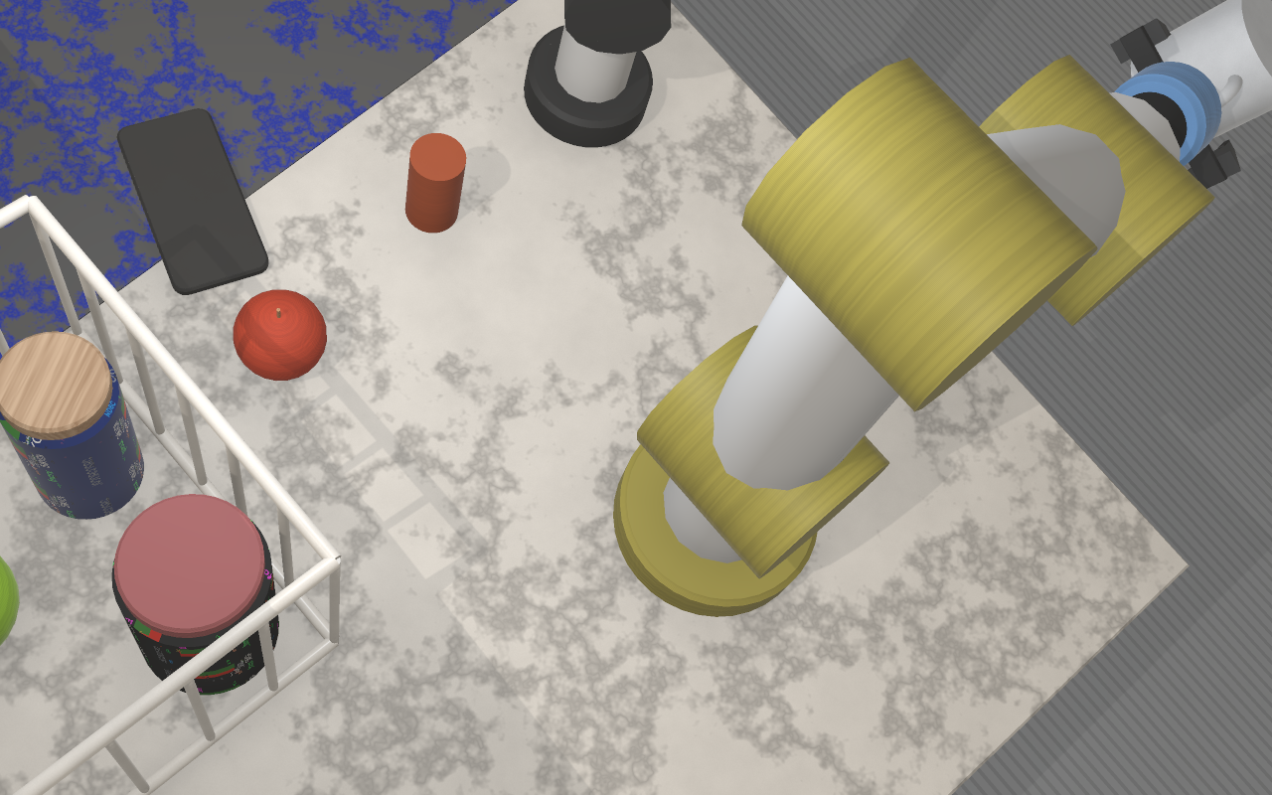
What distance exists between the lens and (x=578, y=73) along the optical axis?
1099 millimetres

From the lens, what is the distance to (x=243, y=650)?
86.6cm

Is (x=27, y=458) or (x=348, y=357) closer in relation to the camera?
(x=27, y=458)

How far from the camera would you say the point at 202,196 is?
1.06 m

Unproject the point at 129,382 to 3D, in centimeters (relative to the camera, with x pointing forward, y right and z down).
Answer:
(100.6, -34.8, -1.1)

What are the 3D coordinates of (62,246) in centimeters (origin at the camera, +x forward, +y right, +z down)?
(83.6, -32.7, -8.6)

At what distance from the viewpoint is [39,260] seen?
1027 millimetres

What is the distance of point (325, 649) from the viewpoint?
950 millimetres

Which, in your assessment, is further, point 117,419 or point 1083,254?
point 117,419

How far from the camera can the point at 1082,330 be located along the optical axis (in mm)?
2175

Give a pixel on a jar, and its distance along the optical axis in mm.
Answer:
(70, 424), 830 mm

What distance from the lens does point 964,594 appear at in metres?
1.06

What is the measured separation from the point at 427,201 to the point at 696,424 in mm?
301

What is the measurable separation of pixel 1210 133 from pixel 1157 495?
1.22 meters

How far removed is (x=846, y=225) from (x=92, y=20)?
0.73 m

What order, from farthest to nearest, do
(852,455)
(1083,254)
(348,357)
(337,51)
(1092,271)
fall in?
(337,51) > (348,357) > (852,455) > (1092,271) > (1083,254)

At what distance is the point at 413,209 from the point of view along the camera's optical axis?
107.4 centimetres

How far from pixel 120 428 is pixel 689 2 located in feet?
5.19
